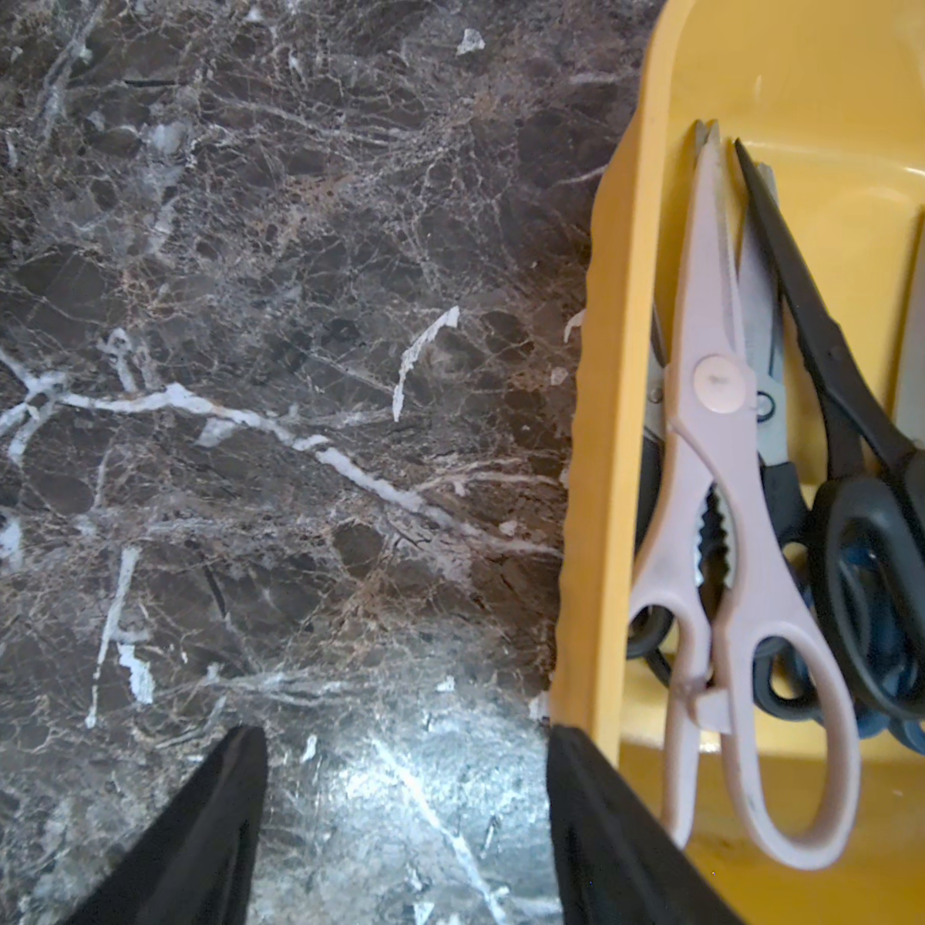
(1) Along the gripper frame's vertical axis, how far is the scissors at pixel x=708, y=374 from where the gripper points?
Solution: Move 40 mm up.
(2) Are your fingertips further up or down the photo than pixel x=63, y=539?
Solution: The fingertips are further down in the photo.
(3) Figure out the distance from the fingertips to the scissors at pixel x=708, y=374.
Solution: I'd put it at 129 mm.
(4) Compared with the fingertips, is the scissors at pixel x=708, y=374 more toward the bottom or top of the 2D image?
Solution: The scissors at pixel x=708, y=374 is nearer the top of the 2D image than the fingertips.
